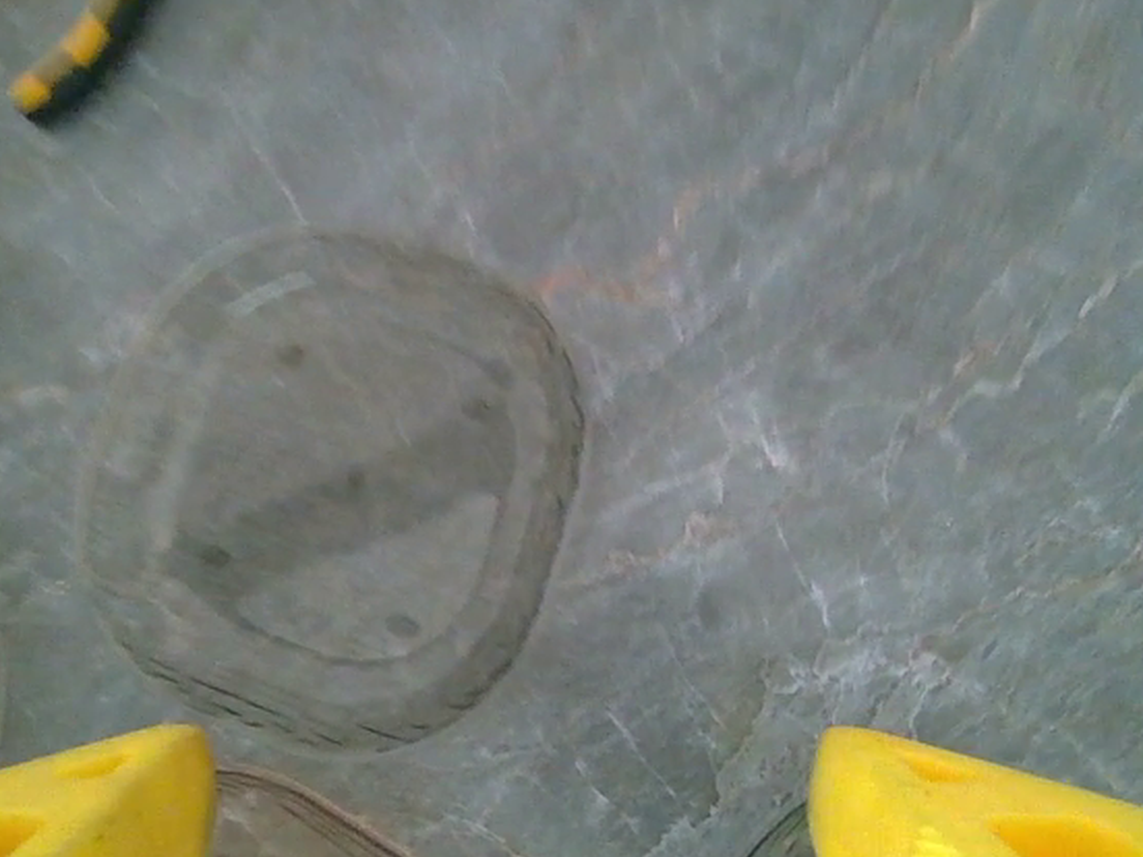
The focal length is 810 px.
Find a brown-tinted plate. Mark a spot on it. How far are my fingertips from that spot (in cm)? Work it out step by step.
Where the fingertips would meet: at (514, 765), depth: about 9.3 cm
Brown-tinted plate: at (332, 479), depth: about 24.4 cm
Forward = object depth - fingertip depth = 24.4 - 9.3 = 15.1 cm
Right of the fingertips: about -5.4 cm
Down from the fingertips: about -3.0 cm
Distance = sqrt(forward^2 + right^2 + down^2) = sqrt(15.1^2 + (-5.4)^2 + (-3.0)^2) = 16.3 cm
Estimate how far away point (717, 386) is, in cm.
22.8
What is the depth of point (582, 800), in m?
0.215
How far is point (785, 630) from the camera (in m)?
0.213
